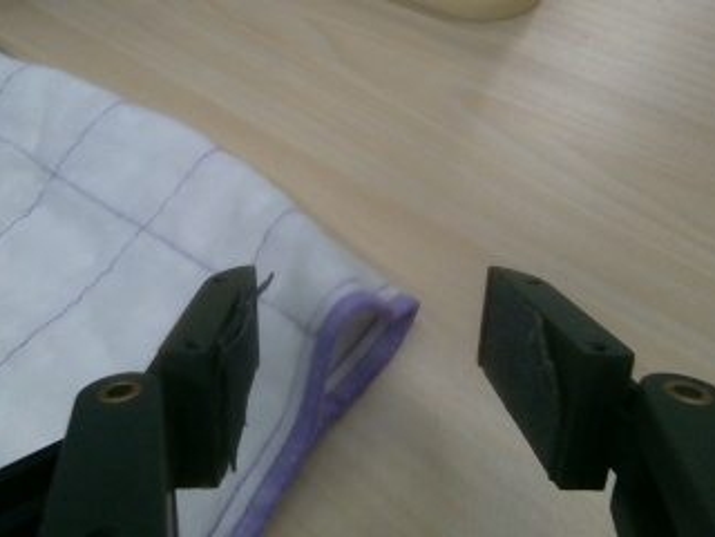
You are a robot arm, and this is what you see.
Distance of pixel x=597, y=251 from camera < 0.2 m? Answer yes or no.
yes

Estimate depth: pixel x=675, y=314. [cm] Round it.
16

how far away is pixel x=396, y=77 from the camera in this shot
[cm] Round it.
22

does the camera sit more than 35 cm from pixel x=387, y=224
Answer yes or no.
no

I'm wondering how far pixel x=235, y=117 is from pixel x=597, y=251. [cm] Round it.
15

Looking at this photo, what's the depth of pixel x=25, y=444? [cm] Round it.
13

